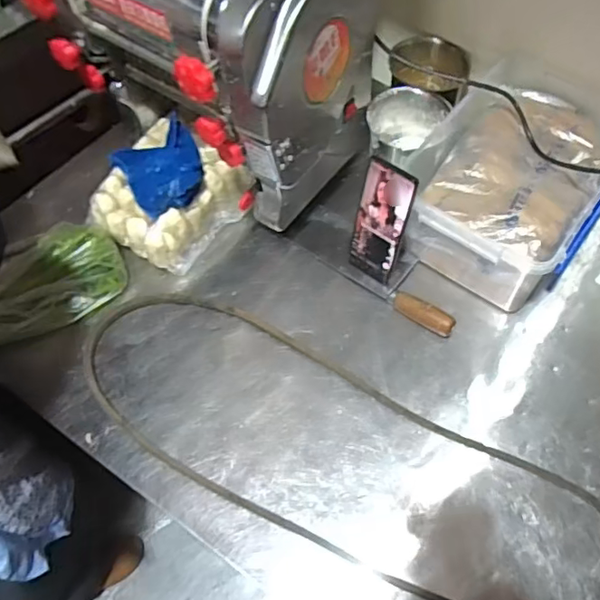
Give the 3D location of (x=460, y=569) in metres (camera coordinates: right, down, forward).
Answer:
(0.183, 0.308, 0.595)

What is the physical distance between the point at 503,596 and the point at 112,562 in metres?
1.059

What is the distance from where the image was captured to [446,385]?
73.5 cm

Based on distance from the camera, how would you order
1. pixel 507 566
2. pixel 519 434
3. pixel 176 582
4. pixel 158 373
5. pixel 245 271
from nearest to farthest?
1. pixel 507 566
2. pixel 519 434
3. pixel 158 373
4. pixel 245 271
5. pixel 176 582

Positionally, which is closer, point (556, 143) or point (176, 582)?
point (556, 143)

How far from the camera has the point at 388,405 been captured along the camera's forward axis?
72.1 centimetres

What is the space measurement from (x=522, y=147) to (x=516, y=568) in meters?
0.593

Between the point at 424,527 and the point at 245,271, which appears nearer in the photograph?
the point at 424,527

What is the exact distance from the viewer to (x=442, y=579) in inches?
23.57

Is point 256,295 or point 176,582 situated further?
point 176,582

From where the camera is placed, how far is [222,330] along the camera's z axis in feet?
2.618

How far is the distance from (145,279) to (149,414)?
20.6 centimetres

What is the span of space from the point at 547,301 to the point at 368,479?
37.4cm

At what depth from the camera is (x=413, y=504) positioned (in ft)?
2.139

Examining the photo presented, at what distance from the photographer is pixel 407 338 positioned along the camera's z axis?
0.775 meters

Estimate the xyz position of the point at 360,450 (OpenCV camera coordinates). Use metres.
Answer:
(0.078, 0.193, 0.696)

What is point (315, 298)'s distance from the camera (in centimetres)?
81.7

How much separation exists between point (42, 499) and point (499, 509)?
0.656 m

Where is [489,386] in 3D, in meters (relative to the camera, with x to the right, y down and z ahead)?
(0.258, 0.119, 0.731)

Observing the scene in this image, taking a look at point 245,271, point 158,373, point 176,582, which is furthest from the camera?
point 176,582

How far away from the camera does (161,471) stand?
698 millimetres

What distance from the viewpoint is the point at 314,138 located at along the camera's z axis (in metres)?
0.830

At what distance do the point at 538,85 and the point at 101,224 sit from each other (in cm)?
71.0
